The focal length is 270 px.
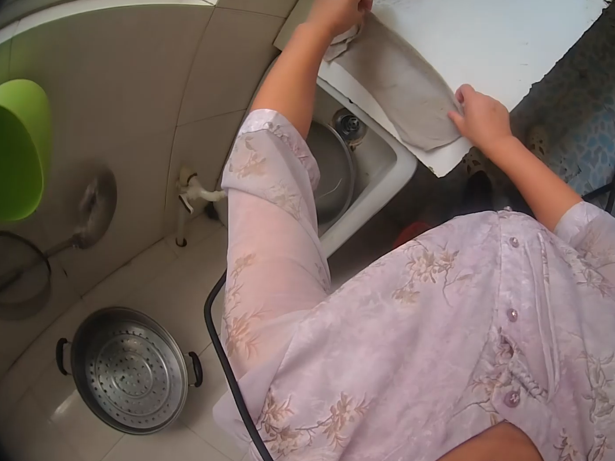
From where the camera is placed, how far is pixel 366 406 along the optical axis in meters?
0.135

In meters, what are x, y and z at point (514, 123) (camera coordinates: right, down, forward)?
(0.771, -0.418, 0.754)

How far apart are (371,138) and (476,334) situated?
613mm

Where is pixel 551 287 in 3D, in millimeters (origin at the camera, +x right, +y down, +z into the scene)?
(185, 46, 143)

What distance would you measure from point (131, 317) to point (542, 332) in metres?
0.753

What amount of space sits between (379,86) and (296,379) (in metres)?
0.453

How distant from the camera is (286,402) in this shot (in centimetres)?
14.7

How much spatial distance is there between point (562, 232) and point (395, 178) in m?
0.345

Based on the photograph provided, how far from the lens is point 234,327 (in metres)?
0.182

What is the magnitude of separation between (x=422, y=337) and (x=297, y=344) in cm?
9.4

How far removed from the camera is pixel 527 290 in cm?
16.7

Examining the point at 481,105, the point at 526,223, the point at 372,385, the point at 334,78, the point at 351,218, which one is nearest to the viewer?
the point at 372,385

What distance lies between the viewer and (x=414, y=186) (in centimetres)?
123.3

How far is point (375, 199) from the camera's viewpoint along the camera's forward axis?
0.566 meters

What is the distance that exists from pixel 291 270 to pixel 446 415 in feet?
0.517

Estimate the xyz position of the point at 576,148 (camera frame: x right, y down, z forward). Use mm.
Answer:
(1085, -351, 662)

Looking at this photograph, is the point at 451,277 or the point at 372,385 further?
the point at 451,277

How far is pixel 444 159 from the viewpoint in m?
0.419

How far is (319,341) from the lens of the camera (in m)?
0.166

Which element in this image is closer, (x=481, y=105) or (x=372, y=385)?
(x=372, y=385)

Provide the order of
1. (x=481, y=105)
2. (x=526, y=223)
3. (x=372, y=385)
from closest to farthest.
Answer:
(x=372, y=385) → (x=526, y=223) → (x=481, y=105)

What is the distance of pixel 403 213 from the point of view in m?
1.352
